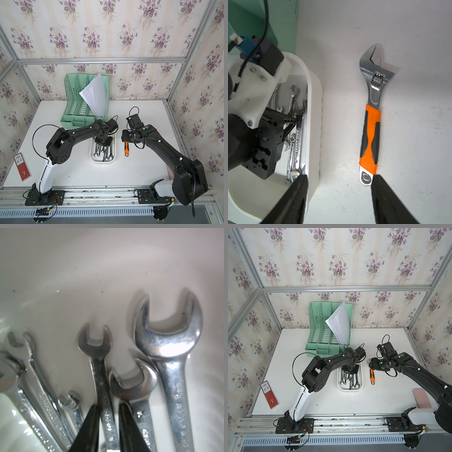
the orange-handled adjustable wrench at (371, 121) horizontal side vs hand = right
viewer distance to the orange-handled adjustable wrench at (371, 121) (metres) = 0.20
